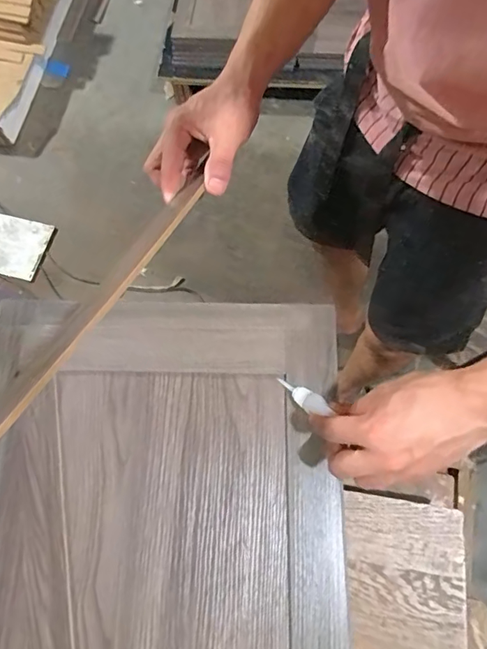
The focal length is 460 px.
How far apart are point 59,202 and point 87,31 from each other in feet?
2.532

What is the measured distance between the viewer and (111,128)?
1619mm

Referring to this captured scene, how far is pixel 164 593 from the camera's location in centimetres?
42.4

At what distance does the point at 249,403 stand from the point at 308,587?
16.8 cm

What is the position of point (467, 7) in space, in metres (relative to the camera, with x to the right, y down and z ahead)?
(0.128, -0.182, 0.260)

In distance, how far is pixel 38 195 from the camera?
58.26 inches

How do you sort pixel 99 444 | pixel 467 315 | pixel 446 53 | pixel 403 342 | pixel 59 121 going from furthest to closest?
pixel 59 121
pixel 403 342
pixel 467 315
pixel 99 444
pixel 446 53

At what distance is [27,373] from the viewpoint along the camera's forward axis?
28.5cm

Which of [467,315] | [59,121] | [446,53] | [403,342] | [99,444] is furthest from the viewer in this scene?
[59,121]

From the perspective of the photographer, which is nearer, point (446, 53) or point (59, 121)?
point (446, 53)

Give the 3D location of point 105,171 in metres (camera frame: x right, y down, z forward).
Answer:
(-0.490, -0.544, 1.568)

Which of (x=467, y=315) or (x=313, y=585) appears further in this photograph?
(x=467, y=315)

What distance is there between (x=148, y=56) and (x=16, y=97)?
0.540 m

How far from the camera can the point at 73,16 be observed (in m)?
1.705

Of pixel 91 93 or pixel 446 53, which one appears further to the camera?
pixel 91 93

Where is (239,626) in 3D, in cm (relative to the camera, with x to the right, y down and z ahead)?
(-0.4, 26.3, 41.5)

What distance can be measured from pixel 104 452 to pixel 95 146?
1.413 metres

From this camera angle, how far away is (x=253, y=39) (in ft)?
1.316

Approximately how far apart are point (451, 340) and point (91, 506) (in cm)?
56.7

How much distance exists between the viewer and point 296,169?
796 millimetres

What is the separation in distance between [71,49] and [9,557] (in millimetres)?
1837

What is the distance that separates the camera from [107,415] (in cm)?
46.8

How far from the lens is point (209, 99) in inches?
15.75
